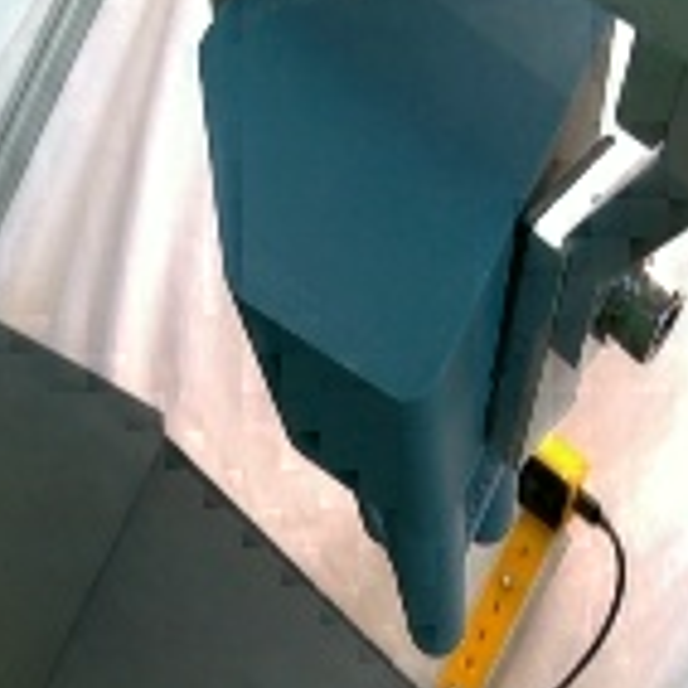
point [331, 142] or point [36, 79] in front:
point [331, 142]
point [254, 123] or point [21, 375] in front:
point [254, 123]
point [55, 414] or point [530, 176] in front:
point [530, 176]
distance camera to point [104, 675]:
20.8 inches
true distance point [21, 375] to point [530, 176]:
20.2 inches
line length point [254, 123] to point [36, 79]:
38.5 inches
